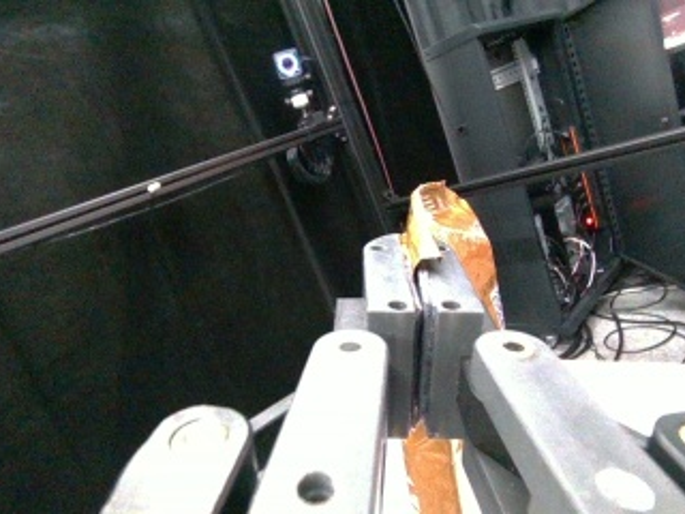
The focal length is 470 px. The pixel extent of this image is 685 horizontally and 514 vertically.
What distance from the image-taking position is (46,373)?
97.6 centimetres

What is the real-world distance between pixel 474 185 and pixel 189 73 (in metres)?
0.807

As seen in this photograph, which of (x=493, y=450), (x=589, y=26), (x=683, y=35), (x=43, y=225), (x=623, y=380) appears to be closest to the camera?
(x=493, y=450)

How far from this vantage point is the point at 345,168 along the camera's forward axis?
1.502 m

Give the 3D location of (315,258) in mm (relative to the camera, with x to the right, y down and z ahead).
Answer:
(-80, 4, 1434)

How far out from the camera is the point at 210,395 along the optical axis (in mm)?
1185

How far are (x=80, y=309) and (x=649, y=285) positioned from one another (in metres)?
1.917

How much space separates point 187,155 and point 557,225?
1366mm

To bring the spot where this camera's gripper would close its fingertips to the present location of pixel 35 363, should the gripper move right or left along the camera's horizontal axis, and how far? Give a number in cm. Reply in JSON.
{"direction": "left", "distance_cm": 63.7}

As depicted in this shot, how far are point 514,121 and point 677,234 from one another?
2.341 feet

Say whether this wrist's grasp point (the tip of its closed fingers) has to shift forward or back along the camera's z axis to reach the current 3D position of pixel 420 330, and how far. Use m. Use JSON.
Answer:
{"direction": "back", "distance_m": 0.026}

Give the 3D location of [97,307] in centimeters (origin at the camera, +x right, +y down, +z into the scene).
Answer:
(-53.8, 11.1, 104.4)

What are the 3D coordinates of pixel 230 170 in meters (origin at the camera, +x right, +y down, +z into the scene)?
(-0.289, -0.224, 1.217)

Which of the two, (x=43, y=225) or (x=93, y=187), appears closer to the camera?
(x=43, y=225)

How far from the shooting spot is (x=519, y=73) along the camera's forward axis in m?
1.827

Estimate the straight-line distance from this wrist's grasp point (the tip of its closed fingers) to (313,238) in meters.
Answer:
1.325

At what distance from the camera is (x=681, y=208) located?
54.51 inches

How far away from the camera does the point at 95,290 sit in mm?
1042

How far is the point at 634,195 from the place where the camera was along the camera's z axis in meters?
1.629

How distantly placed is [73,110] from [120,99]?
0.352ft

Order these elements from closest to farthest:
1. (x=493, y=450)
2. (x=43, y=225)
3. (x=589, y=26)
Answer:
(x=493, y=450) < (x=43, y=225) < (x=589, y=26)

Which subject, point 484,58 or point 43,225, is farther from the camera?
point 484,58

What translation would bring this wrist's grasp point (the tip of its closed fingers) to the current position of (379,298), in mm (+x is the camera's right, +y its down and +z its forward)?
(-7, 1, -27)

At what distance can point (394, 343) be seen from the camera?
8.3 centimetres

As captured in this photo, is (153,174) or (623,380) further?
(153,174)

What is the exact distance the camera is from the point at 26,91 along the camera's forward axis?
39.39 inches
